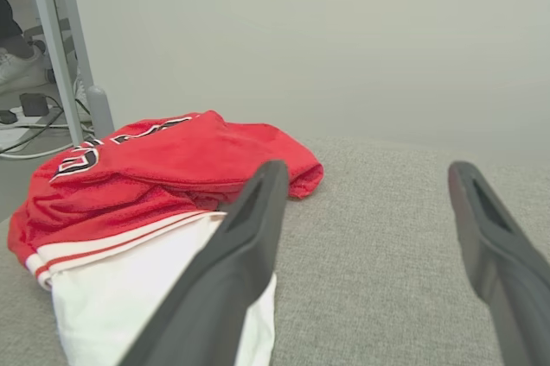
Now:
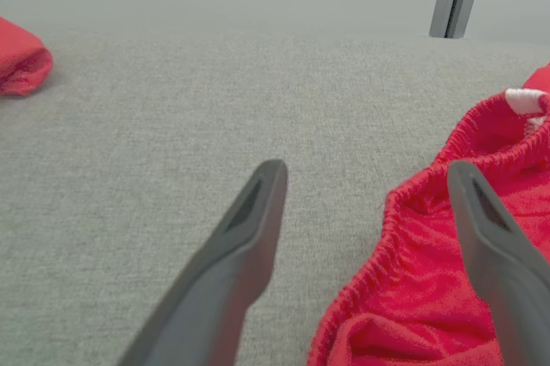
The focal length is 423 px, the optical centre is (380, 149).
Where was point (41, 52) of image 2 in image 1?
[317, 165]
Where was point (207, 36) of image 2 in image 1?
[424, 157]
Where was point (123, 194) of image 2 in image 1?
[392, 304]
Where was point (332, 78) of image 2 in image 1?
[544, 214]
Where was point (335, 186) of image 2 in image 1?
out of view
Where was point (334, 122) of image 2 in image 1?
out of view
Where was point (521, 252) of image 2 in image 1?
on the gripper
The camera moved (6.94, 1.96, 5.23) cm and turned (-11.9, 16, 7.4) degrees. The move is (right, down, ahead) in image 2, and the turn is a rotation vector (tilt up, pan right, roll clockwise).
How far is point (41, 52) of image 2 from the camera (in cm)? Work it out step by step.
Match in image 1: (317, 165)
Lens distortion: too large to triangulate
Depth by eye ~ 26.0 cm
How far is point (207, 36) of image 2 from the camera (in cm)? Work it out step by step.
Match in image 1: (424, 157)
Lens distortion: small
Corrected for the turn = (424, 157) rotated by (11.9, -16, -7.4) degrees = (299, 69)
Shift in x = 299 - 207 = 92 px
Pixels from centre = 299 - 380 = -81 px
Depth = (focal length * move right - pixels from centre * move ahead) / shift = (423 * 6.94 - (-81) * 5.23) / 92 = (2935.62 - (-423.63)) / 92 = 3359.25 / 92 = 36.5 cm
